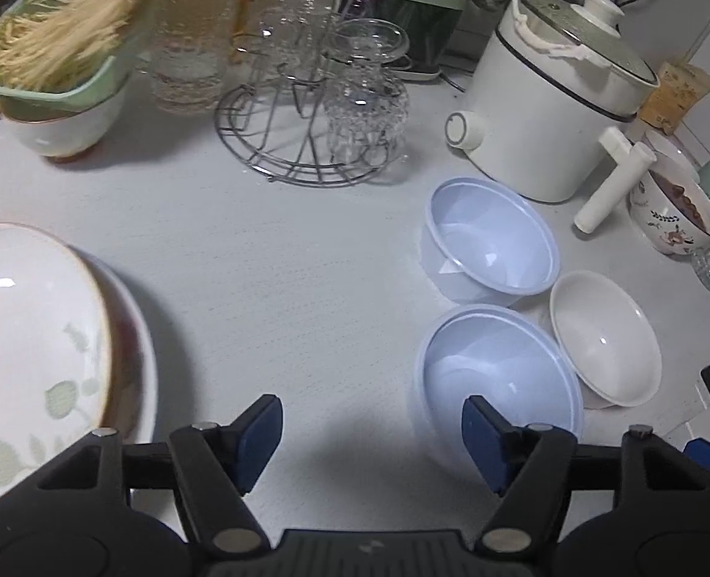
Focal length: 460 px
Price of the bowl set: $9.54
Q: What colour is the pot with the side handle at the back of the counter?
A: White
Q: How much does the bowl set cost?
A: The bowl set costs $9.54.
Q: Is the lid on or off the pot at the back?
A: The lid is on the pot.
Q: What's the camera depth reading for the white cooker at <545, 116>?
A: 36.8 cm, roughly.
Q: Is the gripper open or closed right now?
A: The gripper is open.
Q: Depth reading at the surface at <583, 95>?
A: Depth: 33.9 cm.
